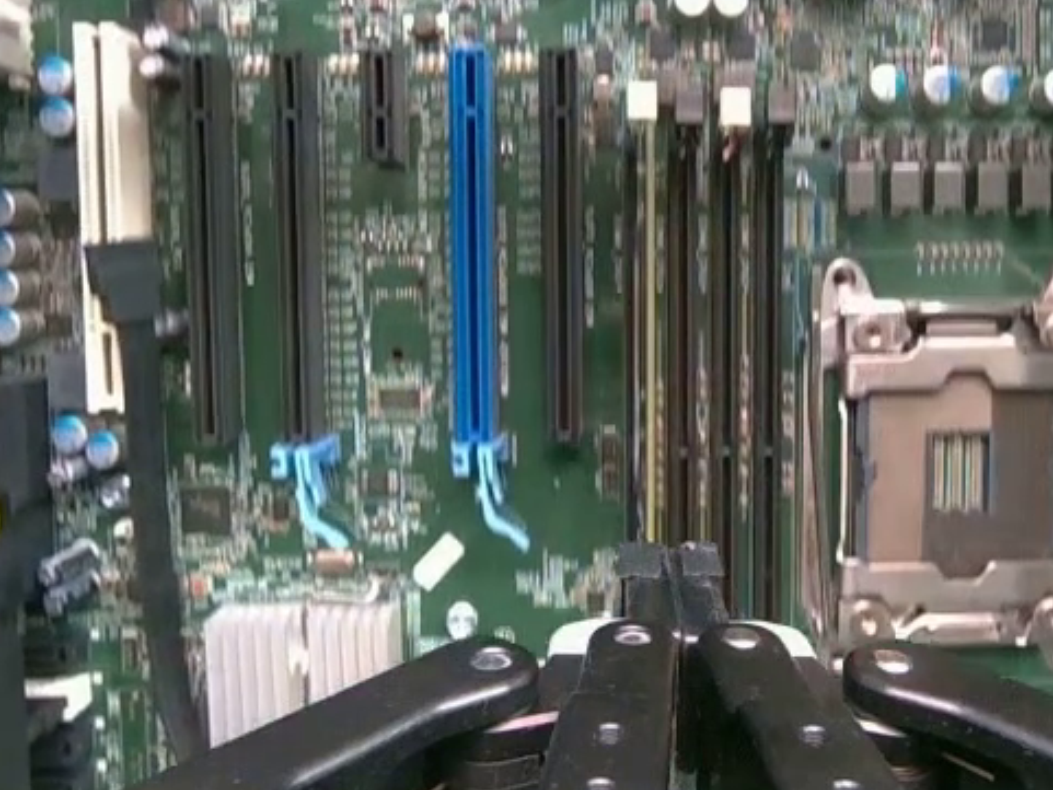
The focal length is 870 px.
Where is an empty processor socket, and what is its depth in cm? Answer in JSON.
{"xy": [966, 458], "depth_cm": 21.0}
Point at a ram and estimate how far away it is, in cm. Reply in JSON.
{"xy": [649, 338], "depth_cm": 20.7}
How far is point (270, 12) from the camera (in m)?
0.203
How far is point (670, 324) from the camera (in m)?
0.207
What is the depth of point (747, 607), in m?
0.209
